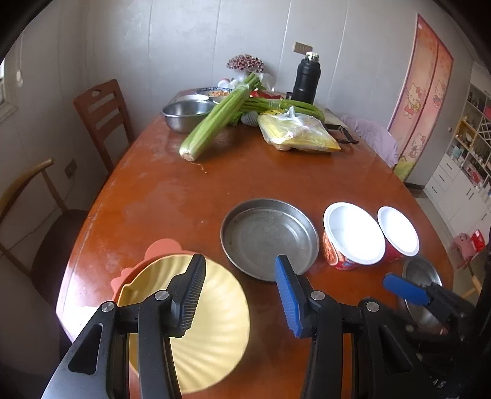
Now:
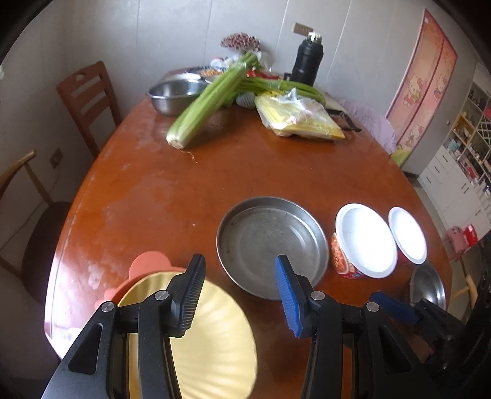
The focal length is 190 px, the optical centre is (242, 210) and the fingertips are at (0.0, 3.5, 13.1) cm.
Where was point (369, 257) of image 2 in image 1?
[357, 249]
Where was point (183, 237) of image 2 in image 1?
[193, 231]
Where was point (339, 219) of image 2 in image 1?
[327, 215]
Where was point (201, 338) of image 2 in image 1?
[202, 311]
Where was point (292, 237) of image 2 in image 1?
[287, 233]
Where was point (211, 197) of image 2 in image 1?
[217, 201]
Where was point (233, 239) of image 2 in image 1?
[235, 234]
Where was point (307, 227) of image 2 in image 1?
[300, 224]
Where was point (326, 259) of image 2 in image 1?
[316, 250]
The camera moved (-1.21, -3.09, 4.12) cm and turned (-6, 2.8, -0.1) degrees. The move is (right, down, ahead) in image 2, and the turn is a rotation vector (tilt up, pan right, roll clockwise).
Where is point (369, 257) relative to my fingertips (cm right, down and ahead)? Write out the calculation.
Same point in image 1: (357, 249)
Lens distortion: too large to triangulate
Depth by eye ≈ 19.3 cm
Right of the camera ≈ 15.9 cm
Down from the camera ≈ 6.0 cm
From the fingertips = (right, down, depth) − fingertips = (15.9, 6.0, 19.3) − (0.0, 3.5, 13.1) = (15.9, 2.5, 6.2) cm
If I closed now, would that point be between the fingertips? no
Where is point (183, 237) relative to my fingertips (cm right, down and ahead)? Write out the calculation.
Same point in image 1: (193, 231)
Lens distortion: small
Corrected for the turn = (193, 231) rotated by (6, -2.8, 0.1) degrees = (183, 211)
Parallax in y = 211 − 237 = -26 px
Pixels from centre = 211 − 210 = 1 px
Depth = (focal length × move down − pixels from centre × move ahead) / parallax = (190 × (-3.09) − 1 × 4.12) / (-26) = (-587.1 − 4.12) / (-26) = -591.22 / (-26) = 22.7 cm
Right of the camera ≈ -7.3 cm
Down from the camera ≈ 3.4 cm
From the fingertips = (right, down, depth) − fingertips = (-7.3, 3.4, 22.7) − (0.0, 3.5, 13.1) = (-7.3, -0.1, 9.6) cm
If I closed now, would that point be between the fingertips? no
